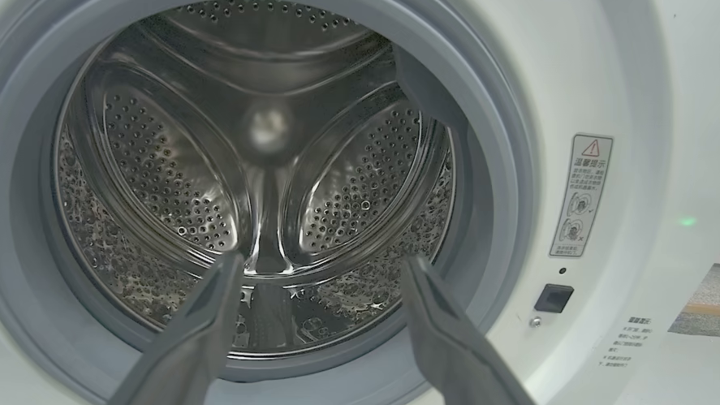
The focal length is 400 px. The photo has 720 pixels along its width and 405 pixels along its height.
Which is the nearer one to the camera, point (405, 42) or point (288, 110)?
point (405, 42)

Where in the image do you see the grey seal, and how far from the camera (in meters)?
(10, 264), 0.203 meters

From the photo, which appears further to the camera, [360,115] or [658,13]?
[360,115]

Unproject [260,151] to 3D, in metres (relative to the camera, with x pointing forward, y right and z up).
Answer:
(0.542, -0.137, 0.070)

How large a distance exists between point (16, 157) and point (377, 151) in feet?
1.365

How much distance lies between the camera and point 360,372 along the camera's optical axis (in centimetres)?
32.8

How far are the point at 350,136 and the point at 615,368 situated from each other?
382mm

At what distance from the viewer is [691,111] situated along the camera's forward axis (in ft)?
0.706

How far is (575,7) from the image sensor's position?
7.53 inches

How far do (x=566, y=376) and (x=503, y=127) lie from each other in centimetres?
20.6

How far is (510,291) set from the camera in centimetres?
26.8

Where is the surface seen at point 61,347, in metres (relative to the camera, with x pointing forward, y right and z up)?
(0.232, -0.188, -0.091)

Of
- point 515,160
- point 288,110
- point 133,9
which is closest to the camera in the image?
point 133,9

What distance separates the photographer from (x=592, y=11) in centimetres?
19.2

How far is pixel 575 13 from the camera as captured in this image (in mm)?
193

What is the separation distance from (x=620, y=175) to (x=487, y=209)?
78mm

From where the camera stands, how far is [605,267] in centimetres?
27.3

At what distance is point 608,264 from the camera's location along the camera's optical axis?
27.2 centimetres

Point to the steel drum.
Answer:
[182,183]
